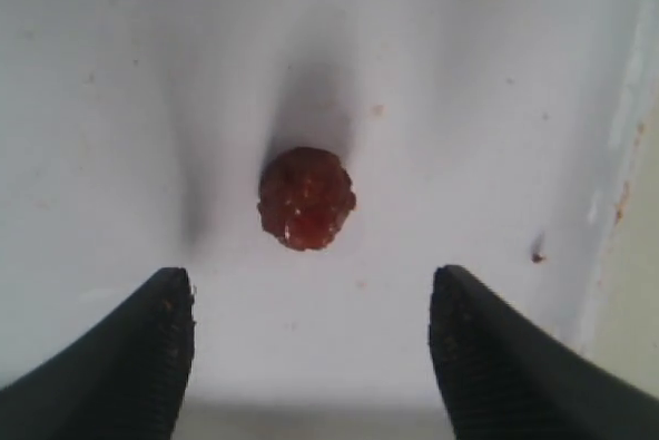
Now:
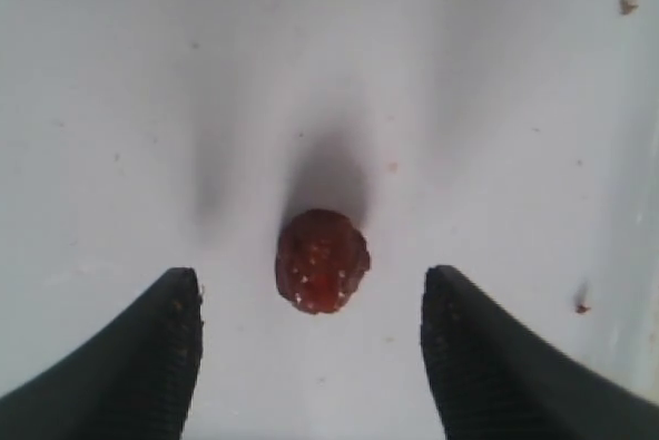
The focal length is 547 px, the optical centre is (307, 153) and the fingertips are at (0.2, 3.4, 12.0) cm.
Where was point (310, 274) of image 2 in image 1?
[301, 208]
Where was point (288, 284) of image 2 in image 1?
[276, 219]
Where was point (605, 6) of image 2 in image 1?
out of view
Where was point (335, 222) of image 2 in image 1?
[324, 159]
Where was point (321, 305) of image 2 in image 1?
[309, 241]
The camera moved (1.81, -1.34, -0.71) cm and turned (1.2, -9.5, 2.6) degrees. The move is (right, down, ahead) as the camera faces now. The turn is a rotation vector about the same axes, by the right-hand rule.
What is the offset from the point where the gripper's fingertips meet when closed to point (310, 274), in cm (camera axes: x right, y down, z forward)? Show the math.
Match in image 1: (301, 208)
Lens distortion: small
With the camera's turn undone = (301, 208) rotated by (-1.2, 9.5, -2.6) degrees = (395, 219)
Parallax in x = 395 - 310 = 85 px
Pixels from centre = 395 - 307 = 88 px
Depth = (focal length × move right - pixels from centre × move ahead) / parallax = (547 × 1.81 - 88 × (-0.71)) / 85 = (990.07 - (-62.48)) / 85 = 1052.55 / 85 = 12.4 cm
Right of the camera = (x - centre x) × depth / focal length = (310 - 307) × 12.4 / 547 = 0.1 cm
Down from the camera = (y - centre y) × depth / focal length = (274 - 153) × 12.4 / 547 = 2.7 cm
Offset = (right, down, depth) - fingertips = (0.1, 2.7, 12.4) - (0.2, 3.4, 12.0) = (-0.1, -0.7, 0.4) cm
Would closing now pinch that exact spot? maybe
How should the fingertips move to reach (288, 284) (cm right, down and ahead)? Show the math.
Match in image 1: (276, 219)
Lens distortion: small
With the camera's turn undone = (276, 219) rotated by (-1.2, 9.5, -2.6) degrees = (370, 230)
Parallax in x = 370 - 288 = 82 px
Pixels from centre = 370 - 307 = 63 px
Depth = (focal length × move right - pixels from centre × move ahead) / parallax = (547 × 1.81 - 63 × (-0.71)) / 82 = (990.07 - (-44.73)) / 82 = 1034.8 / 82 = 12.6 cm
Right of the camera = (x - centre x) × depth / focal length = (288 - 307) × 12.6 / 547 = -0.4 cm
Down from the camera = (y - centre y) × depth / focal length = (284 - 153) × 12.6 / 547 = 3.0 cm
Offset = (right, down, depth) - fingertips = (-0.4, 3.0, 12.6) - (0.2, 3.4, 12.0) = (-0.6, -0.4, 0.6) cm
Would closing now pinch that exact spot? maybe
